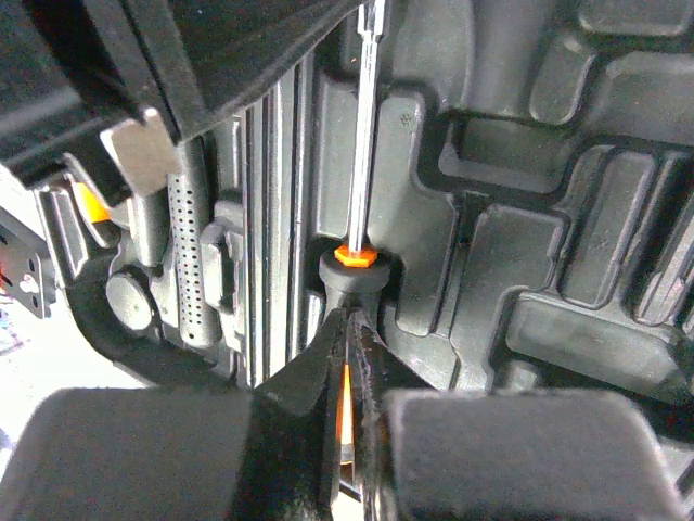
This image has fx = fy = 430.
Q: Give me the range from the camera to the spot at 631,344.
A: About 11.7 cm from the camera.
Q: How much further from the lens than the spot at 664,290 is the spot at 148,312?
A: 12.2 cm behind.
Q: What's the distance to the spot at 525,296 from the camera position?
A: That's 12.5 cm.
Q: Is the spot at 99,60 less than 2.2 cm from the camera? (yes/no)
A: no
